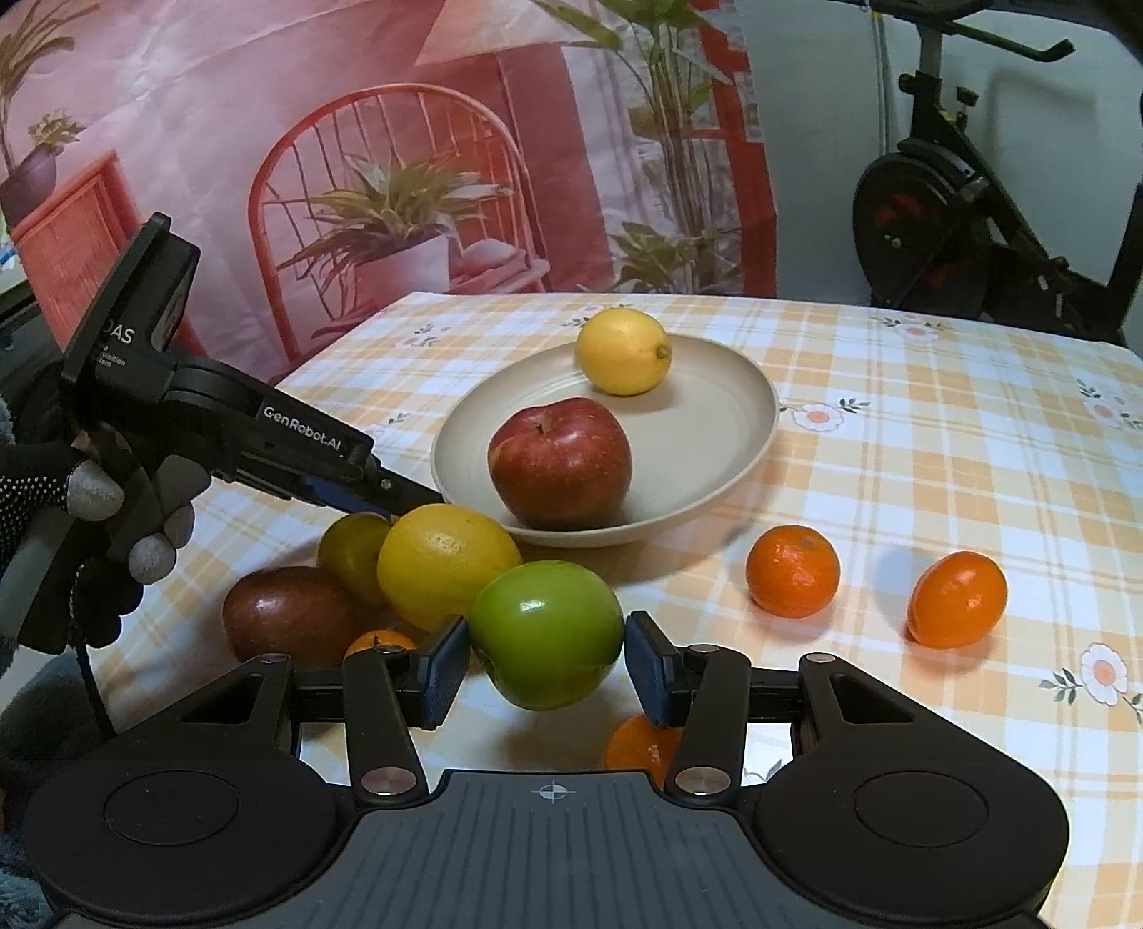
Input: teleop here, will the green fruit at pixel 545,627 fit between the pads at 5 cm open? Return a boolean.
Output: true
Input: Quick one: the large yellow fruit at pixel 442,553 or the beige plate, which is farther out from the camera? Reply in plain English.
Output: Of the beige plate and the large yellow fruit at pixel 442,553, the camera is farther from the beige plate.
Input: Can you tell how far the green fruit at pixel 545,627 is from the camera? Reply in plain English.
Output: Looking through the camera, the green fruit at pixel 545,627 is about 12.9 cm away.
